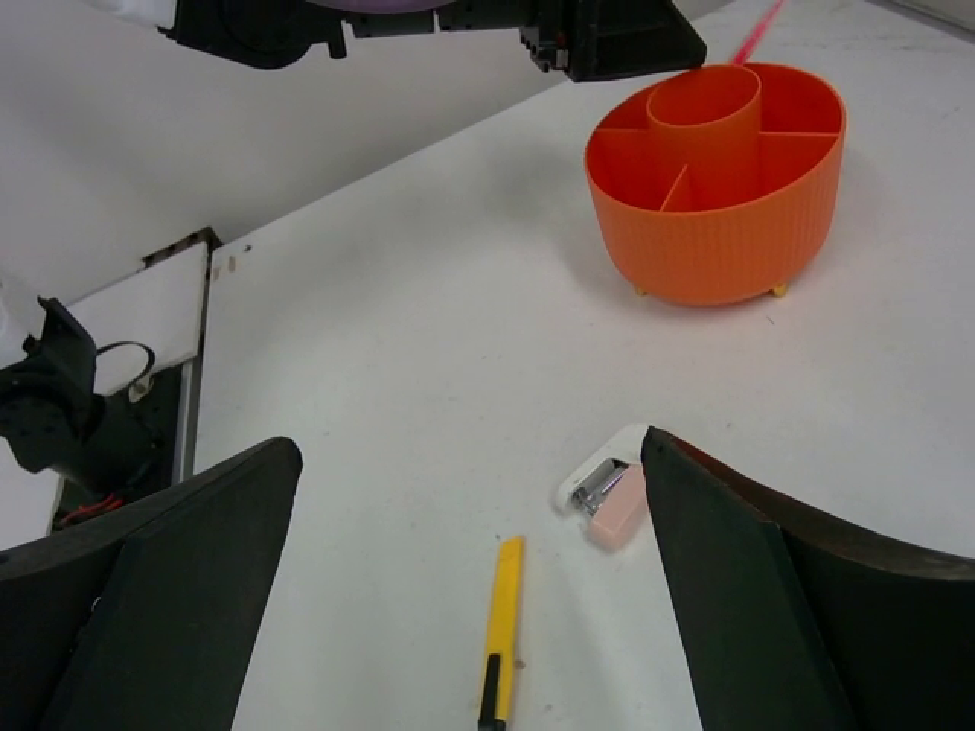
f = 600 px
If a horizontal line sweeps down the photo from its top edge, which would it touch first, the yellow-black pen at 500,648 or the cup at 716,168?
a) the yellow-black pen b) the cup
b) the cup
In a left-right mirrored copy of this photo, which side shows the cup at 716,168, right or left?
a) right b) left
b) left
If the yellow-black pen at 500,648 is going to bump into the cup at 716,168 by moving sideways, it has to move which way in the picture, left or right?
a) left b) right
b) right
